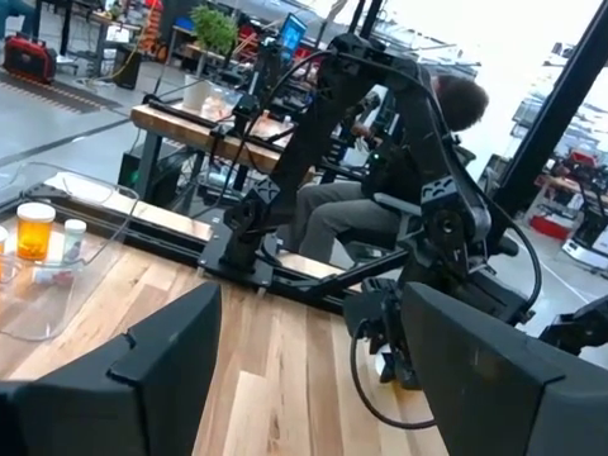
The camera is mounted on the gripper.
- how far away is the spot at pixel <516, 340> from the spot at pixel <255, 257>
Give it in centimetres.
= 63.6
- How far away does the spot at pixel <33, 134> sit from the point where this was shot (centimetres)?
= 316.2
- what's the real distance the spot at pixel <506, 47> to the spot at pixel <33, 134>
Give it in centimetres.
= 457.6
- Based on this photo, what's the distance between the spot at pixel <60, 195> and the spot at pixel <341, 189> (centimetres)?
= 137.0
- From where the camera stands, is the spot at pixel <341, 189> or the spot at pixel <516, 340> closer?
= spot at pixel <516, 340>
